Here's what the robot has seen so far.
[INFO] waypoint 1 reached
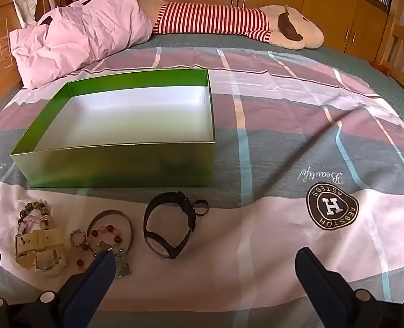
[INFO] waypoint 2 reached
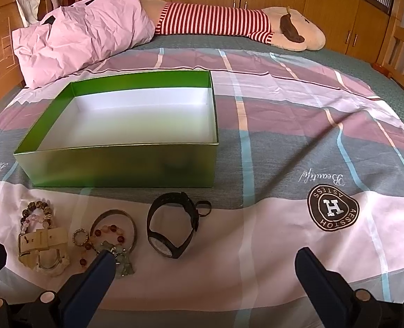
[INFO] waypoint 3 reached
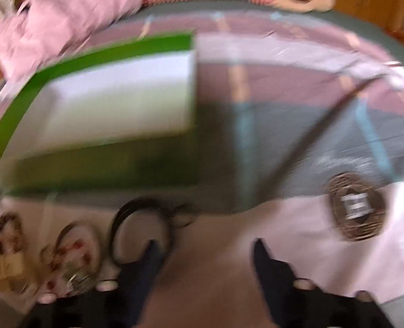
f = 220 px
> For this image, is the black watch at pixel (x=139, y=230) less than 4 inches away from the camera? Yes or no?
no
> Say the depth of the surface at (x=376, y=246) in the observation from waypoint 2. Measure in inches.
8.0 inches
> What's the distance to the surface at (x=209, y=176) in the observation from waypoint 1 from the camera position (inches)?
9.9 inches
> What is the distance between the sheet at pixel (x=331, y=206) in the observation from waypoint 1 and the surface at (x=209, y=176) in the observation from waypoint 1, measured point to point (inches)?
6.7 inches
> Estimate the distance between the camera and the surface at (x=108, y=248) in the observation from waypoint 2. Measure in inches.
8.1 inches
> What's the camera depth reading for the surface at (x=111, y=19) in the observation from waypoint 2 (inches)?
23.9 inches
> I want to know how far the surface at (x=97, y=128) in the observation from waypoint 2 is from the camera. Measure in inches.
13.8 inches
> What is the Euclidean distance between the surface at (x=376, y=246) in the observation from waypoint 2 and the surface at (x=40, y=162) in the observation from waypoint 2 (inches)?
18.1 inches
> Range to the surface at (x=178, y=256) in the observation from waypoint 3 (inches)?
6.4 inches
